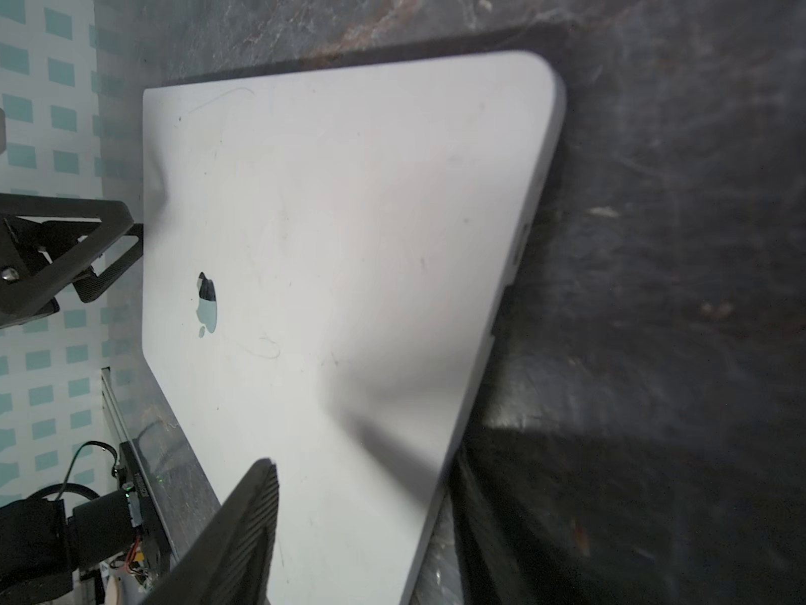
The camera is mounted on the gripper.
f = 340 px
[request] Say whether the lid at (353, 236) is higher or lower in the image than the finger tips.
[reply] higher
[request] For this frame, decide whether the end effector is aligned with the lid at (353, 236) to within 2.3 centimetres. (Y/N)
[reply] N
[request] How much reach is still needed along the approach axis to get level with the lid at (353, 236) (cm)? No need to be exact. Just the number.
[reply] 4
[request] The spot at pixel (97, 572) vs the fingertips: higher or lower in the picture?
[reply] lower
